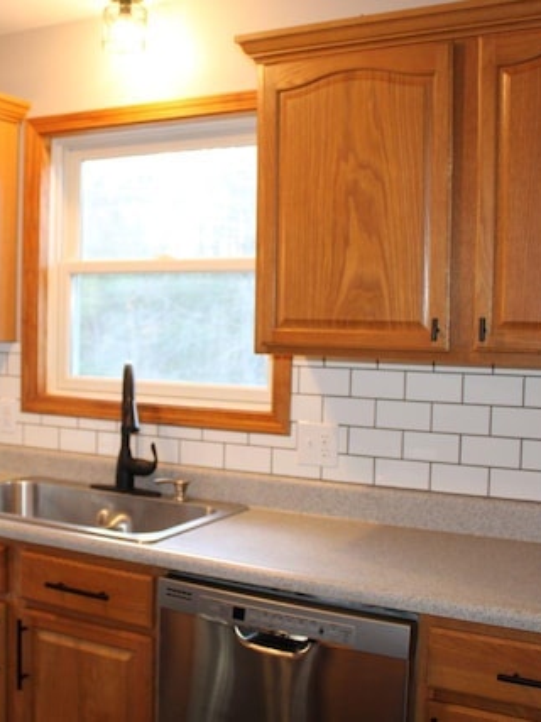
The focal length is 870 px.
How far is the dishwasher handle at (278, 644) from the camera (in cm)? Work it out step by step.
Edge pixels: (232, 630), (314, 644)
Physical span: about 18.5 cm
Apparent span = sqrt((314 - 232)^2 + (644 - 630)^2) = 83 px
Distance from the camera = focal length * physical span / apparent span = 870 * 18.5 / 83 = 193.9 cm
